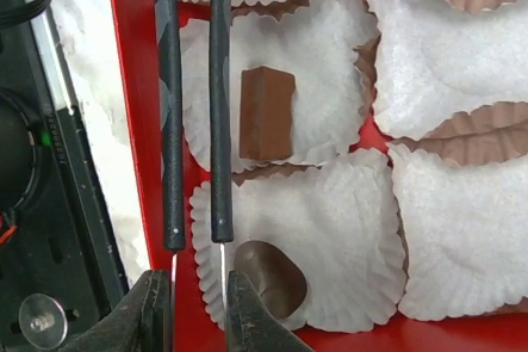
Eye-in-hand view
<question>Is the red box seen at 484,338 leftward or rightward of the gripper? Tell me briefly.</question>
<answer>My answer: right.</answer>
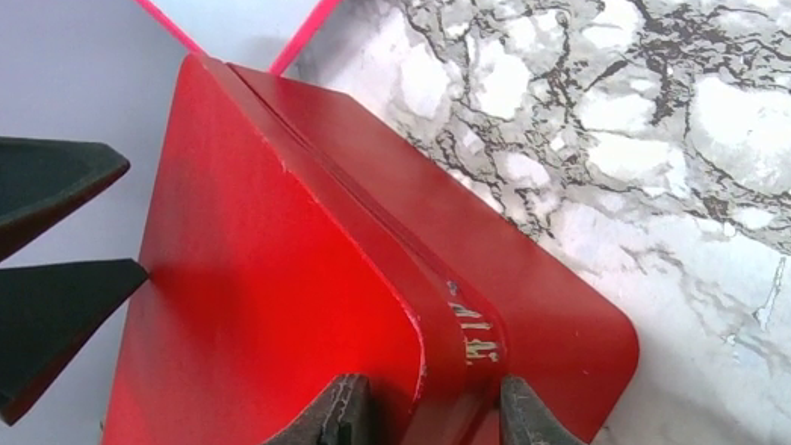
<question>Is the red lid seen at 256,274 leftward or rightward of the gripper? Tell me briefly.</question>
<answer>My answer: left.</answer>
